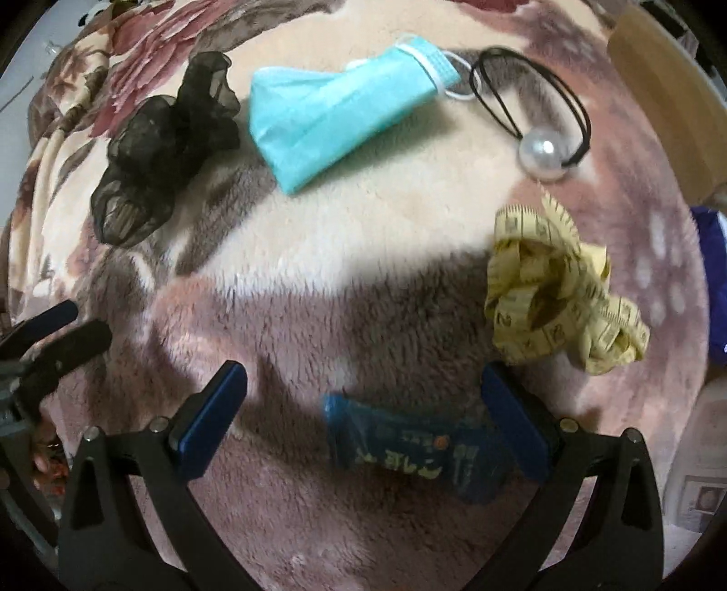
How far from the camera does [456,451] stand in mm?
89

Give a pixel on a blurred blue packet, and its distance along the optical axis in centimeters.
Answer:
(409, 446), 9.4 centimeters

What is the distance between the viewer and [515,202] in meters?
0.096

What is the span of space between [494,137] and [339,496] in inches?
6.84

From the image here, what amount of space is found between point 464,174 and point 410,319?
64 millimetres

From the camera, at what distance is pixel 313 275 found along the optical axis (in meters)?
0.113

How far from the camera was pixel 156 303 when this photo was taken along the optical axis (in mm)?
131

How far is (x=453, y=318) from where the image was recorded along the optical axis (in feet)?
0.322

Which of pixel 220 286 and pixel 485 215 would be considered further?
pixel 220 286

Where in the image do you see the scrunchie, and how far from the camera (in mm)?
(155, 159), 86 mm

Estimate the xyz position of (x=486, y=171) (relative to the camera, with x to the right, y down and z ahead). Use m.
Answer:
(0.054, -0.050, 0.101)

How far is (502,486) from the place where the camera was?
8.1cm

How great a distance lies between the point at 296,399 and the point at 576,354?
11.5cm

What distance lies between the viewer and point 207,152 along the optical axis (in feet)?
0.368

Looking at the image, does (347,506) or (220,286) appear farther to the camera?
(220,286)

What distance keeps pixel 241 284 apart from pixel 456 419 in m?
0.107

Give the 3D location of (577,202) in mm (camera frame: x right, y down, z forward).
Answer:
(91, -37, 86)

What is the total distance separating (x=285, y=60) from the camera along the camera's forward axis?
13.8 cm
